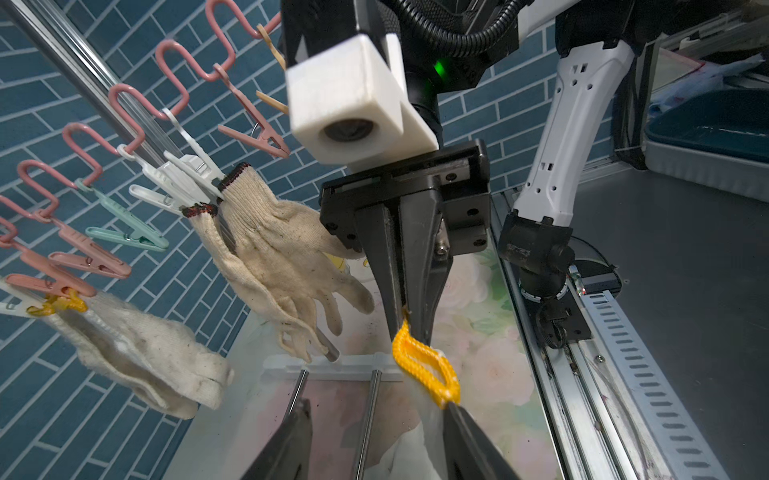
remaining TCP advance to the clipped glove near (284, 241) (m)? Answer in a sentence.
Moving straight along its axis, the tool tip reaches the level of the clipped glove near (284, 241) after 0.191 meters.

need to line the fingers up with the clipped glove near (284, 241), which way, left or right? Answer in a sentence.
Aligning the TCP with the clipped glove near (284, 241) requires a shift to the left.

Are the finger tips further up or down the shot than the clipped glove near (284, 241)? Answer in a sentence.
The finger tips are further down in the shot.

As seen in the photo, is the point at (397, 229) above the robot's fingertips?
Yes.

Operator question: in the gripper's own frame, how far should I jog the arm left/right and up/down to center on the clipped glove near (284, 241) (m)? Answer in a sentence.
In gripper coordinates, pointing the fingers straight at the clipped glove near (284, 241) calls for a shift of 0.094 meters to the left and 0.023 meters down.

